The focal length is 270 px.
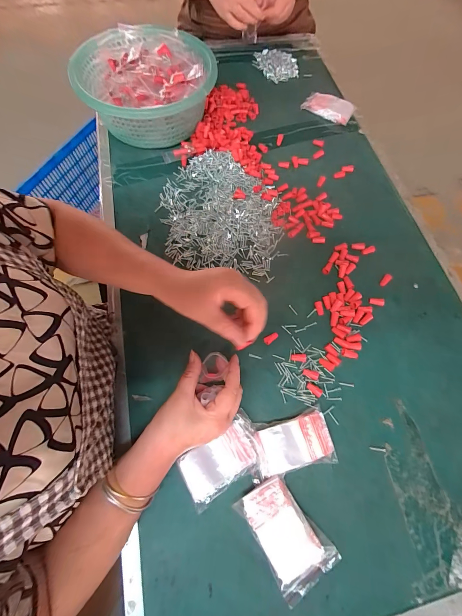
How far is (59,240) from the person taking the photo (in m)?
0.34

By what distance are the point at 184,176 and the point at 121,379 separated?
0.41 meters

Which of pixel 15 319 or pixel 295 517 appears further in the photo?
pixel 295 517

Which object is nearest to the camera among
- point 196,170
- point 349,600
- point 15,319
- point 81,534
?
point 15,319

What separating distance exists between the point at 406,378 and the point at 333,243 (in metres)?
0.25

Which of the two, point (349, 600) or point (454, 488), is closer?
point (349, 600)

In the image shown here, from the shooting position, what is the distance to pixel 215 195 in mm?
532

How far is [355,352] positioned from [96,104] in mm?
618

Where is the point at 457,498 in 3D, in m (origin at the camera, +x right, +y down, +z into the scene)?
(0.297, 0.251, 0.358)

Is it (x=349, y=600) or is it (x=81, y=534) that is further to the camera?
(x=349, y=600)

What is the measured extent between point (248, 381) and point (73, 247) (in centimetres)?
29.4

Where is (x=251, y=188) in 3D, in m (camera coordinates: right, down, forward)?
(0.041, -0.238, 0.540)

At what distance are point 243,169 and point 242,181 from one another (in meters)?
0.03

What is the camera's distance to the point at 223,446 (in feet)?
1.17

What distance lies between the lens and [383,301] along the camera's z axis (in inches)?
17.86

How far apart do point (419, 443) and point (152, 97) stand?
0.75m

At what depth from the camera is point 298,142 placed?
2.017ft

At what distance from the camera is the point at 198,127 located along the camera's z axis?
587 mm

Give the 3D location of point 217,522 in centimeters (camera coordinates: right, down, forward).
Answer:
(-1.7, 25.9, 32.8)

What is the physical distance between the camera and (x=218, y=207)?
1.701ft

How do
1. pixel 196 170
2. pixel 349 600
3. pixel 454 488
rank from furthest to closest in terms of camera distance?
pixel 196 170 → pixel 454 488 → pixel 349 600

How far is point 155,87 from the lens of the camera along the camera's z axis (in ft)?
1.76

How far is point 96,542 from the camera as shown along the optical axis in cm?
28.3
